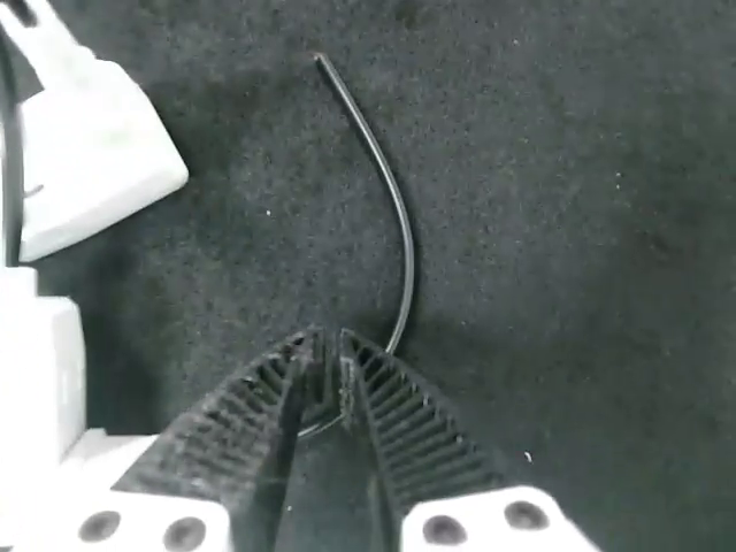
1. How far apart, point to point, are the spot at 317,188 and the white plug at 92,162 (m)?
approx 0.064 m
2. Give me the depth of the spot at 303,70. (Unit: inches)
The depth is 6.6 in.
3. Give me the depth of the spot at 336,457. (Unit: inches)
It's roughly 6.1 in from the lens.
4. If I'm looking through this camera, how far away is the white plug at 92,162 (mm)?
The camera is 148 mm from the white plug at 92,162.
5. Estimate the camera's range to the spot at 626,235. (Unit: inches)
I'd estimate 6.6 in.
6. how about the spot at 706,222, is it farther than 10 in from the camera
No
